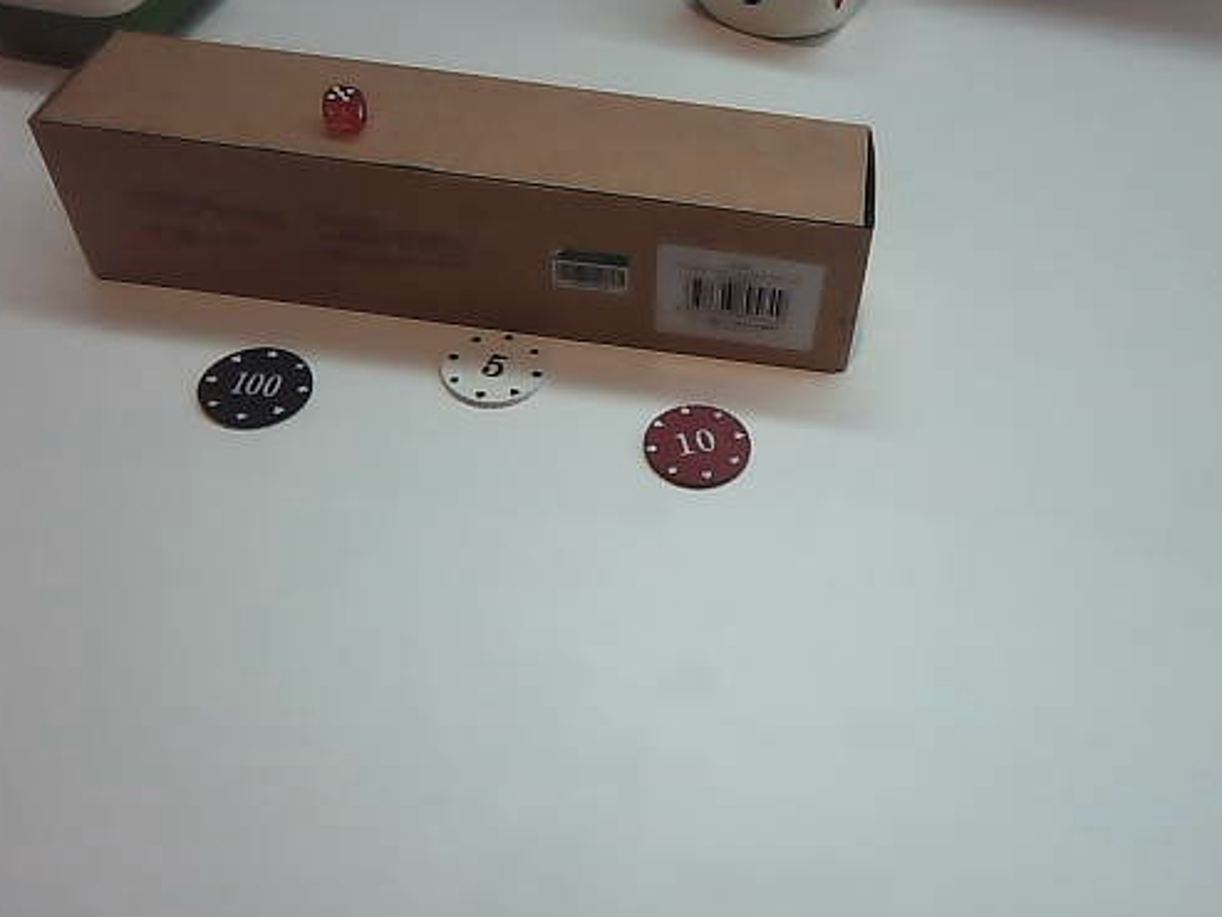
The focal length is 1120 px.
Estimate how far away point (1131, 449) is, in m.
0.42
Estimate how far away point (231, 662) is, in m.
0.34
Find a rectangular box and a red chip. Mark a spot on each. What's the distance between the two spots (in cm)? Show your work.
Rectangular box: pixel (526, 206), depth: about 39.4 cm
Red chip: pixel (697, 442), depth: about 40.5 cm
Offset in the image plane: about 10.0 cm
Depth offset = 40.5 - 39.4 = 1.1 cm
Total distance = sqrt(offset in the image plane^2 + depth offset^2) = sqrt(10.0^2 + 1.1^2) = 10.1 cm
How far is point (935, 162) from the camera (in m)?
0.53
